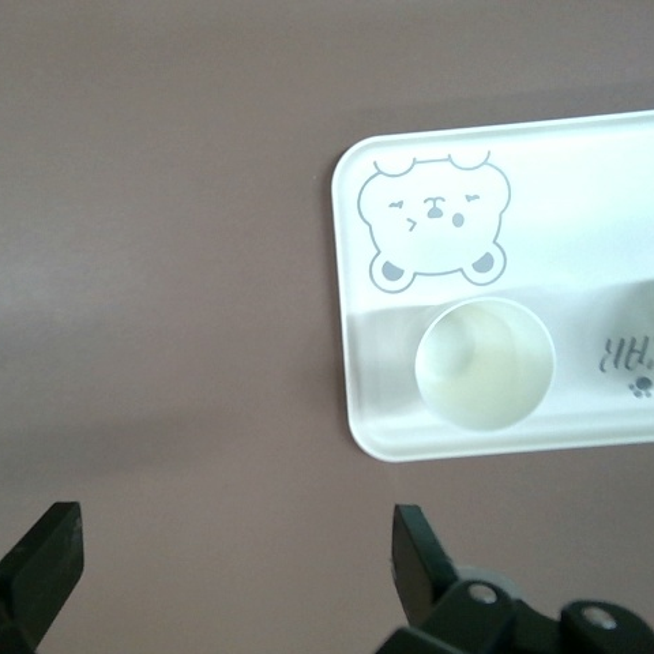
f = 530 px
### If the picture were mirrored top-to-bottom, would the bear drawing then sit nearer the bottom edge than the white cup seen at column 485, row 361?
yes

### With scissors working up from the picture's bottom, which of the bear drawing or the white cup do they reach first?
the white cup

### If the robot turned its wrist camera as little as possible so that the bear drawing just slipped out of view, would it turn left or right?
left

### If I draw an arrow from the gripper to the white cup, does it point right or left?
right

